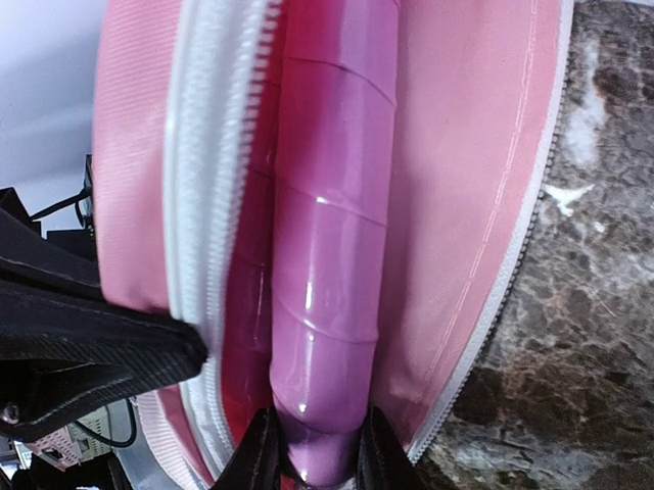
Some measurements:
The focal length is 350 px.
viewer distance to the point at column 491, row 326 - 7.1 centimeters
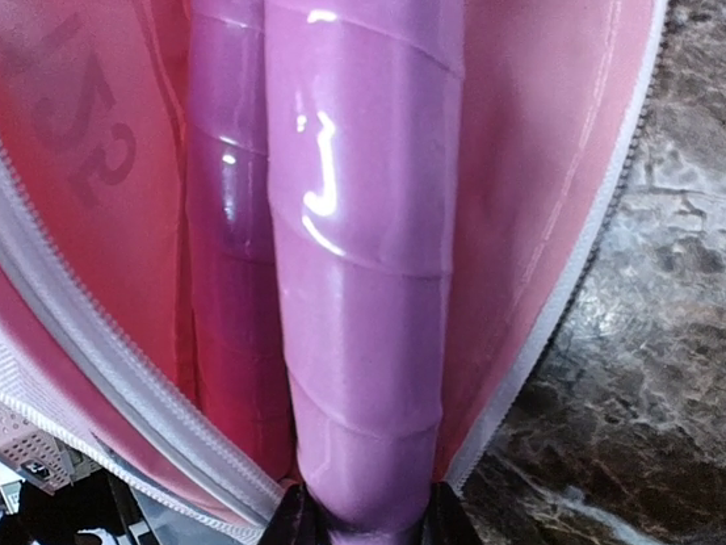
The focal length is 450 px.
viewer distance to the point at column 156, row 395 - 7.2 centimeters
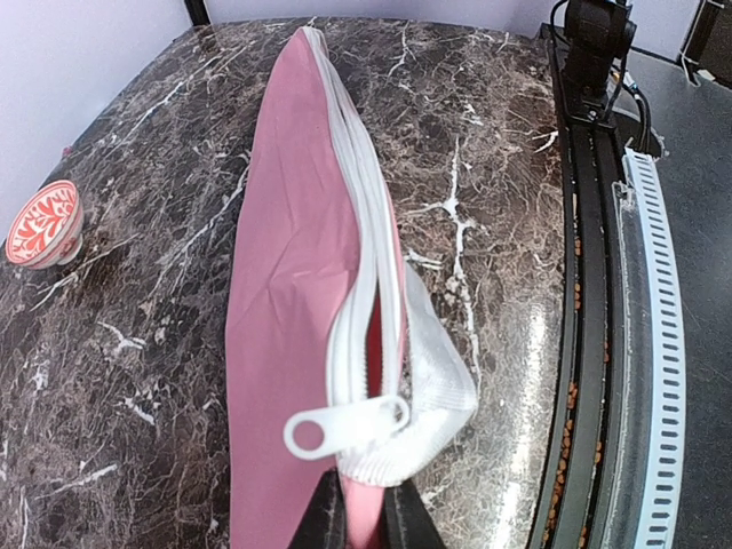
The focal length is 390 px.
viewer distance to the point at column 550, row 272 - 31.2 centimeters
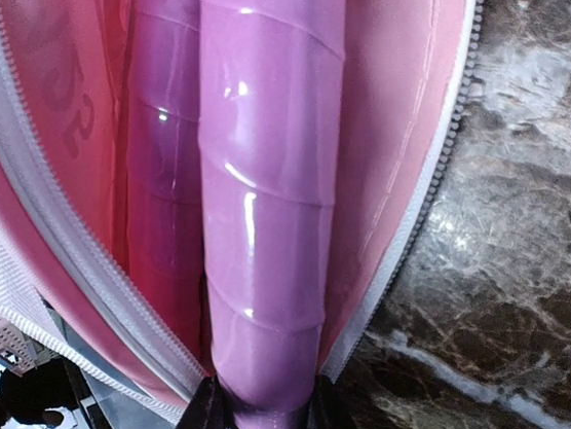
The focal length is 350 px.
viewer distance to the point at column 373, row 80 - 6.8 centimeters
